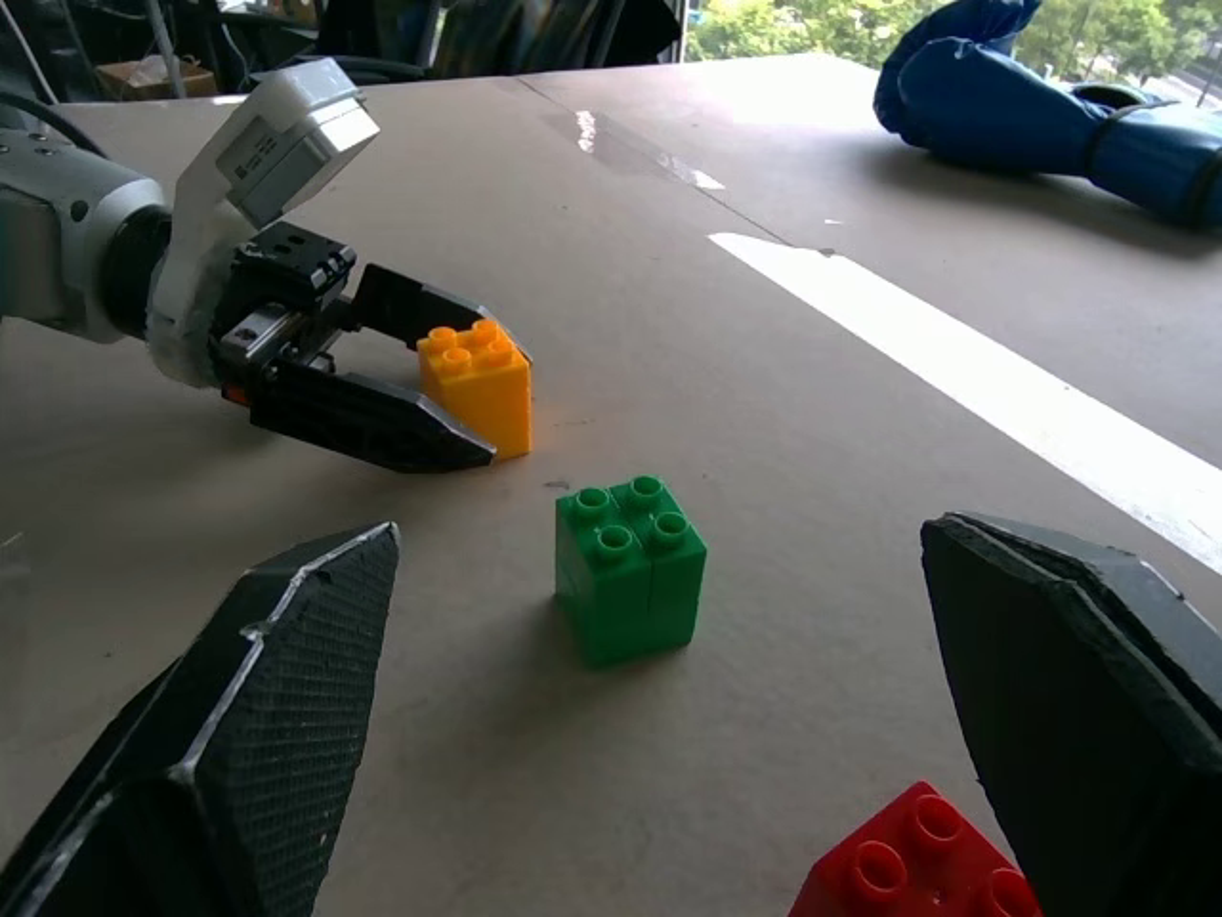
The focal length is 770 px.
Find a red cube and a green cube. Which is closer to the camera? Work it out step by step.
Red cube: pixel (913, 868), depth ~ 12.5 cm
Green cube: pixel (632, 562), depth ~ 18.6 cm
Compare the depths: 12.5 < 18.6
Closer: red cube
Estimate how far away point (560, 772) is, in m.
0.180
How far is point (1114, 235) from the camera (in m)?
0.462
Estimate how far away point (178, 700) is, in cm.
6.3
